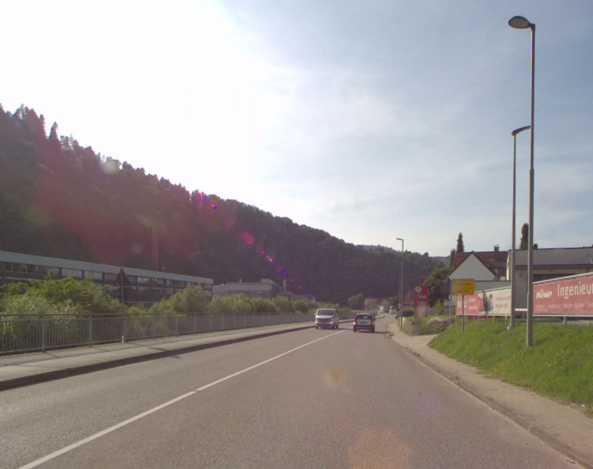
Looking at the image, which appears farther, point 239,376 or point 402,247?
point 402,247

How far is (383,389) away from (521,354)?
158 inches

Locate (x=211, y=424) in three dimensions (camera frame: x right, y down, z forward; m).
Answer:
(-1.12, 2.47, 5.93)

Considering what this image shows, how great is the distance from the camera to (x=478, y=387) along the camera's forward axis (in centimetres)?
832

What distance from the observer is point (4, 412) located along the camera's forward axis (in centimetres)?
671

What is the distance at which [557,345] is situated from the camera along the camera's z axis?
9480mm

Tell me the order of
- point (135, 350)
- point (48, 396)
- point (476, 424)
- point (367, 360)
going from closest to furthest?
1. point (476, 424)
2. point (48, 396)
3. point (367, 360)
4. point (135, 350)

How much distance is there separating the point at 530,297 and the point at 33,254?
8477cm

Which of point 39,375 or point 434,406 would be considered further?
point 39,375

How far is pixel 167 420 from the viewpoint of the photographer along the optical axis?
6.09m

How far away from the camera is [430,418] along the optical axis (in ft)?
20.0

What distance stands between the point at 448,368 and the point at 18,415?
9.39 metres

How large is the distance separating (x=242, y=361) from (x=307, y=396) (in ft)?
20.2

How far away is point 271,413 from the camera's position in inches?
255

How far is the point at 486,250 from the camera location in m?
73.3

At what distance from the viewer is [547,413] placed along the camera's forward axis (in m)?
6.10

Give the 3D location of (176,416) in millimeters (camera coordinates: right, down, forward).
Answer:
(-1659, 2499, 6291)

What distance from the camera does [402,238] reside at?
137 feet

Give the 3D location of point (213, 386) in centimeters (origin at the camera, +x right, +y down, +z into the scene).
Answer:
(-162, 294, 889)

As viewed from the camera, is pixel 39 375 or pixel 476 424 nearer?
pixel 476 424

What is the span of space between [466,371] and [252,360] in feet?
21.0

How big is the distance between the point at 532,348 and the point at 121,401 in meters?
8.93

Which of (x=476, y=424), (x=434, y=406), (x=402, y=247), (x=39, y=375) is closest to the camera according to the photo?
(x=476, y=424)
